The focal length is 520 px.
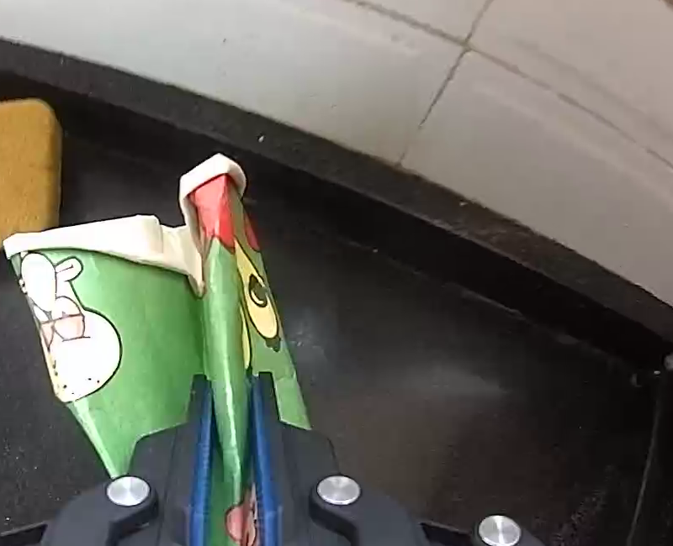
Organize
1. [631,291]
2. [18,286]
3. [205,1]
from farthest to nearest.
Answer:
[631,291], [18,286], [205,1]

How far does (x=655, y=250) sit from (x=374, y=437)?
0.16 metres

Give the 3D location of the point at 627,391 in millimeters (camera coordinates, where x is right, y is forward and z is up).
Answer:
(173, 260, -67)

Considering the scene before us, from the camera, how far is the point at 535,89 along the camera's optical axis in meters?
0.17

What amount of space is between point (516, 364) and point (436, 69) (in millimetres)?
147

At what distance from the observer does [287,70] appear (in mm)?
198

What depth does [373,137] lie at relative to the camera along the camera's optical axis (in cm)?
21.7

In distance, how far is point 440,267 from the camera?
244mm

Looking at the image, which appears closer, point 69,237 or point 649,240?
point 69,237

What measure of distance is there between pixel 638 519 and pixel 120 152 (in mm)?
350

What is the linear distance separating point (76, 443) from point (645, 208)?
0.27 meters

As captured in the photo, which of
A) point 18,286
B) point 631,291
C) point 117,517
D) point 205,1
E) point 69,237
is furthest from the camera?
point 631,291

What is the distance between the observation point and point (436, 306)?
0.811 ft

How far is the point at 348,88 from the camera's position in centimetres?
19.9

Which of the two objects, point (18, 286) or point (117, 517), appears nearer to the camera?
point (117, 517)

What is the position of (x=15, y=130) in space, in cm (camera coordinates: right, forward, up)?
(-13.5, 18.3, 6.2)

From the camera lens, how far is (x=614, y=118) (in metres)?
0.17

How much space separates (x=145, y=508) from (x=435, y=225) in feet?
0.57

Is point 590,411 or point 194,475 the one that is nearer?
point 194,475

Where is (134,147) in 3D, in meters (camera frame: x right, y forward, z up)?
(-0.097, 0.231, 0.062)

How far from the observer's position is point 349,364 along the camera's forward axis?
0.23 m

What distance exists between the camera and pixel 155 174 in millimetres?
235

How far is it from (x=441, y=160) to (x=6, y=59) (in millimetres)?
213
